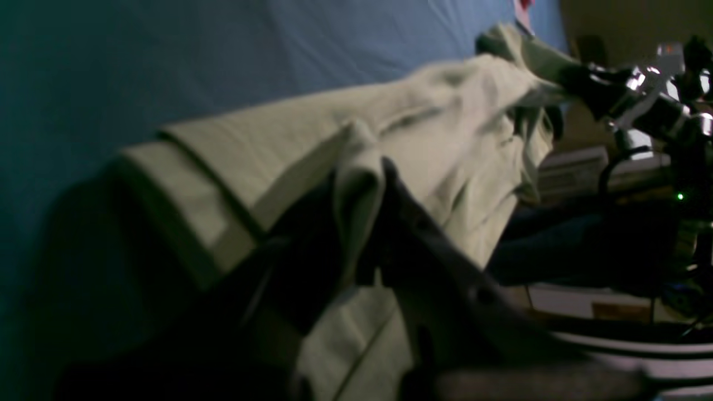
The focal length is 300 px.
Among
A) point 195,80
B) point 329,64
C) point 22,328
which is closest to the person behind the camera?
point 22,328

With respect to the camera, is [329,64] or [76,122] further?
[329,64]

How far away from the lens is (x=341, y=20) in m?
0.197

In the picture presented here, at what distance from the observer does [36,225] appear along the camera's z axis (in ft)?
0.310

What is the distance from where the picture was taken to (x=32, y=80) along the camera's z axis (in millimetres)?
97

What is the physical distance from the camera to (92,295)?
0.101 meters

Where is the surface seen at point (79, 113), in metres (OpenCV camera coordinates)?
(-0.094, -0.030, 0.104)

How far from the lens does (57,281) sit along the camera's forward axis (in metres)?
0.096

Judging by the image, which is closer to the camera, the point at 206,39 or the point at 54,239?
the point at 54,239

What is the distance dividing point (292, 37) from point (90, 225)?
0.430 ft

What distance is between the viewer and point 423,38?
268 mm

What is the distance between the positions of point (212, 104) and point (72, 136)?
50 mm

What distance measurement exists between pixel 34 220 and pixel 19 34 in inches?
2.32

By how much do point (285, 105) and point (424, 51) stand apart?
176mm

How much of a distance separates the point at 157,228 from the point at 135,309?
3.0 cm

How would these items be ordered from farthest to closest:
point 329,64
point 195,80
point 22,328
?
point 329,64, point 195,80, point 22,328

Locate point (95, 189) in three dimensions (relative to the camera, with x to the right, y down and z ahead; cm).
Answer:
(-9.0, -0.4, 10.5)

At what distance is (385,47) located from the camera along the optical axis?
22.7 cm

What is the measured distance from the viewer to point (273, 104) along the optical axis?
145 mm

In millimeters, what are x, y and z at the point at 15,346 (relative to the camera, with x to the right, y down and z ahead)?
(-100, 43, 88)

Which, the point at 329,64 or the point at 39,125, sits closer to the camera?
the point at 39,125

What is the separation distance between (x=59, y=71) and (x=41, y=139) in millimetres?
24

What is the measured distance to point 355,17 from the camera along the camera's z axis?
0.207 meters
